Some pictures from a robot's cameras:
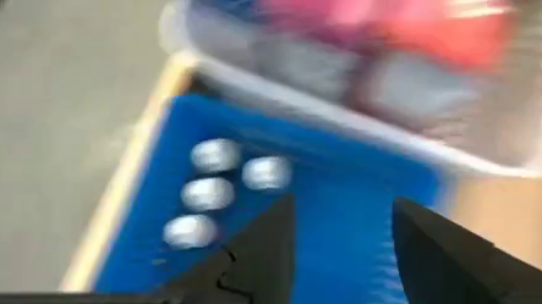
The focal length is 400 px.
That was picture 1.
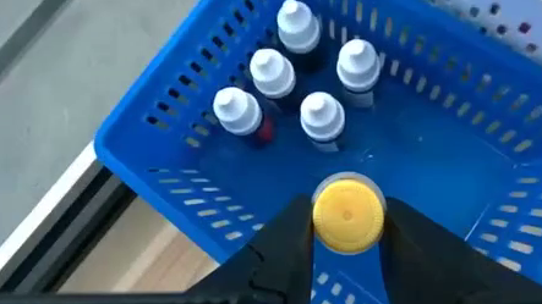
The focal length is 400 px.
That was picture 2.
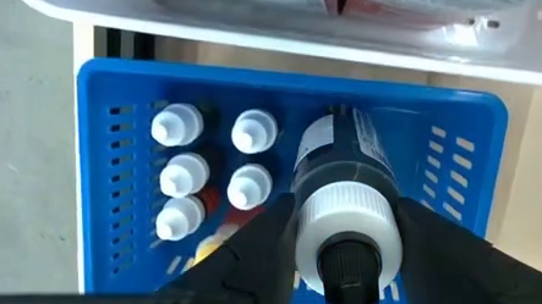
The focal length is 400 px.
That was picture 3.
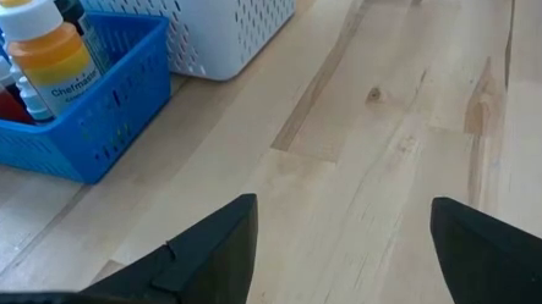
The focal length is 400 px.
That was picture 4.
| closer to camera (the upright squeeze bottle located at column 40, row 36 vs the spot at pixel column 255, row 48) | the upright squeeze bottle located at column 40, row 36 |
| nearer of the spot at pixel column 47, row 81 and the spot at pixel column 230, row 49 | the spot at pixel column 47, row 81 |
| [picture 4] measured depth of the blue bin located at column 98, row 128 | 22.9 cm |
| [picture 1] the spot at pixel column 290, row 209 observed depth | 9.6 cm |
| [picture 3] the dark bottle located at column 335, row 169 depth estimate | 10.9 cm |
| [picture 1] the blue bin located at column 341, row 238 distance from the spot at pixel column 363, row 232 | 1.4 cm |
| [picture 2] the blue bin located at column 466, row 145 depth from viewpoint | 16.9 cm |
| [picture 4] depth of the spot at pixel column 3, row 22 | 20.4 cm |
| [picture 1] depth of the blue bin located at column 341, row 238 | 23.9 cm |
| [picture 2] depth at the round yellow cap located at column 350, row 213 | 8.9 cm |
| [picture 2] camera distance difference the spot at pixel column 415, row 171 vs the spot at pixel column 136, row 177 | 2.9 cm |
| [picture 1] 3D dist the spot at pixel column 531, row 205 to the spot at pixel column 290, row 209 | 21.2 cm |
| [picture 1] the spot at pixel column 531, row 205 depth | 23.5 cm |
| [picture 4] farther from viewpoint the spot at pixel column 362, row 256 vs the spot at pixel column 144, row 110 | the spot at pixel column 144, row 110 |
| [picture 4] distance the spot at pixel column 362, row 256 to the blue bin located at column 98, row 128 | 15.8 cm |
